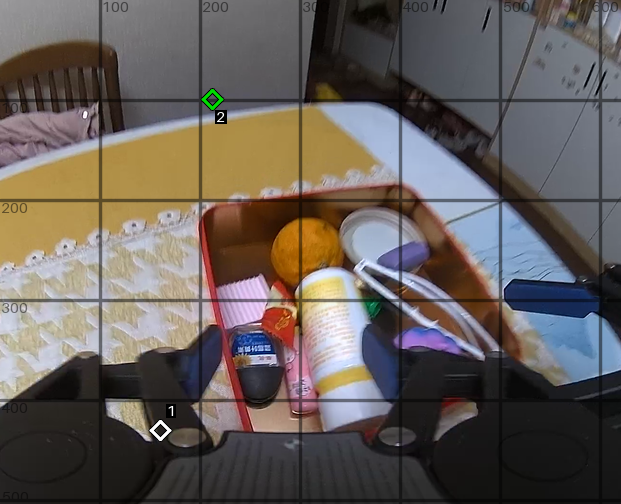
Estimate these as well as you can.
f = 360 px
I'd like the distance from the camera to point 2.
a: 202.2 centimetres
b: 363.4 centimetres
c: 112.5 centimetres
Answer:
c
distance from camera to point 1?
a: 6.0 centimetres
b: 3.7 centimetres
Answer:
a
